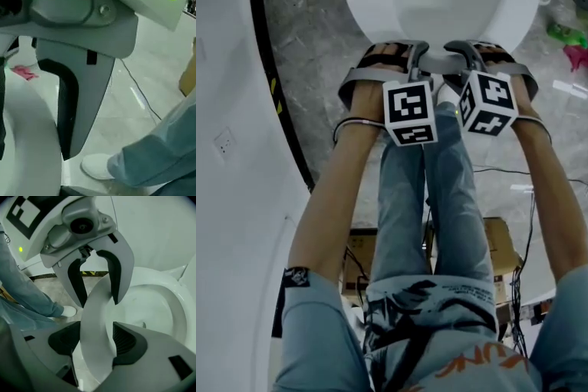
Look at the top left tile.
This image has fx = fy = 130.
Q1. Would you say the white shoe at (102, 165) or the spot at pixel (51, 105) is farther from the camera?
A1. spot at pixel (51, 105)

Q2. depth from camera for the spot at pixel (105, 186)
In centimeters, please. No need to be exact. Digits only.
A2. 48

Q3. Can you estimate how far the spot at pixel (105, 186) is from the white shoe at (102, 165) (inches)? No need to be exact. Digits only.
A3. 4

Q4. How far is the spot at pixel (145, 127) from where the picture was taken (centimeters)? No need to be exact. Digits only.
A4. 79

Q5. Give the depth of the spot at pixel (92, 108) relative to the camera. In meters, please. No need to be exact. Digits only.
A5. 0.11

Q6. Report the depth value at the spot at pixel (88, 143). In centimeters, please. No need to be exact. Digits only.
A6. 58

